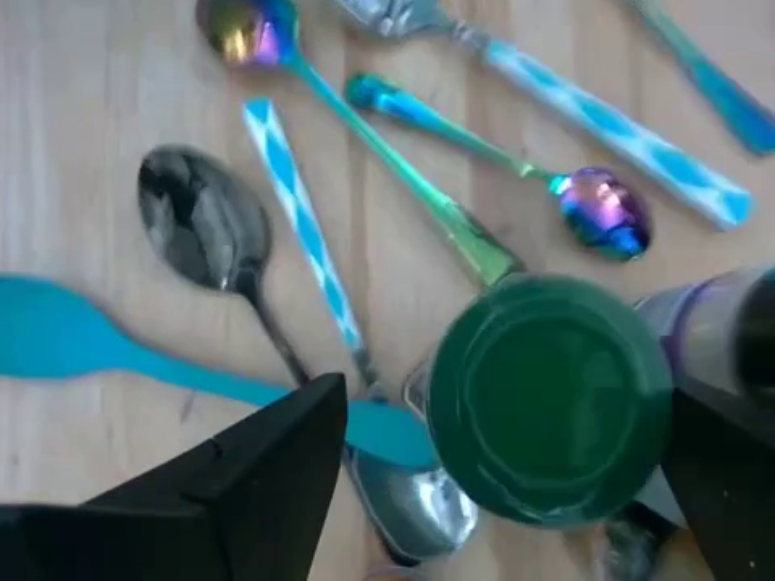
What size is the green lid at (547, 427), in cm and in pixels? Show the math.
Real span ≈ 4.2 cm
Endpoints: (543, 525), (554, 278)
Apparent span = √((554 - 543)² + (525 - 278)²) = 247 px
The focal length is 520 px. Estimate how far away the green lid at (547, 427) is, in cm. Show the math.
Distance from the camera = focal length × real span / apparent span = 520 × 4.2 / 247 = 8.8 cm
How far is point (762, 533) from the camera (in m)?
0.072
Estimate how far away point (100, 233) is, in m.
0.194
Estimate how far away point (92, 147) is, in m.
0.198
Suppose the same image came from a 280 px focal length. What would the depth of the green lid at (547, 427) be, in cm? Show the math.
Distance from the camera = focal length × real span / apparent span = 280 × 4.2 / 247 = 4.8 cm
